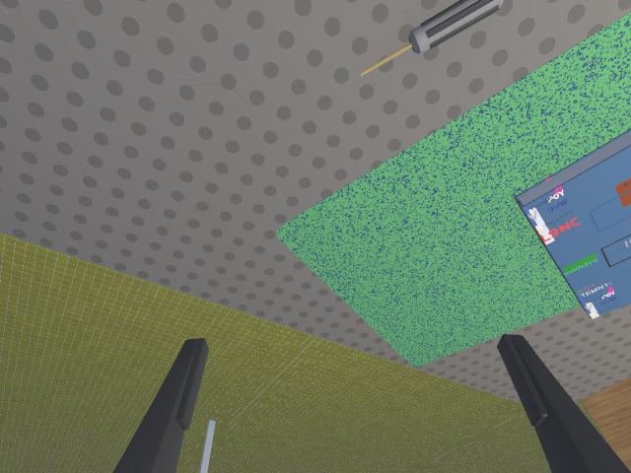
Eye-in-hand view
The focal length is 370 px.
- point 27,364 distance from the screwdriver at 444,27: 2.50 m
- point 27,364 camera depth: 1.96 m
- range to the screwdriver at 444,27: 0.24 m
- depth diff point 367,369 - point 505,245: 1.73 m
